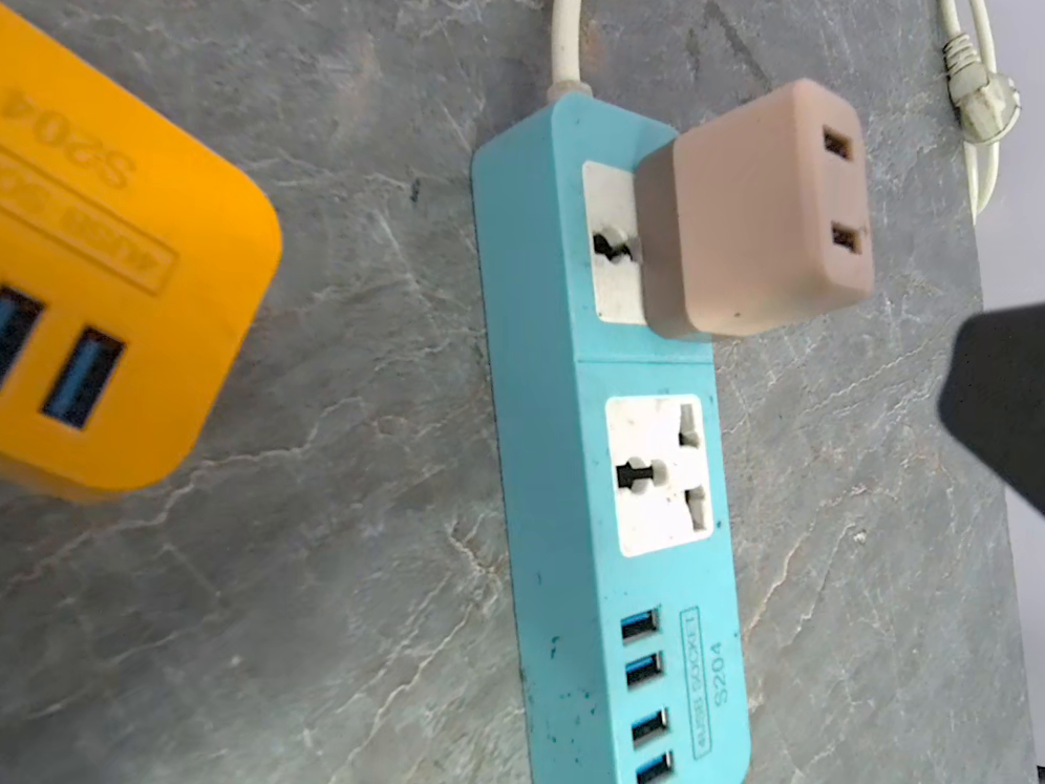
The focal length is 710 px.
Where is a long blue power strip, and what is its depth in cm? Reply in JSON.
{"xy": [600, 390], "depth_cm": 15.6}
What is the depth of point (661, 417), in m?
0.169
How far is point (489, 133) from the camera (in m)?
0.177
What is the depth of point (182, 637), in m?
0.125
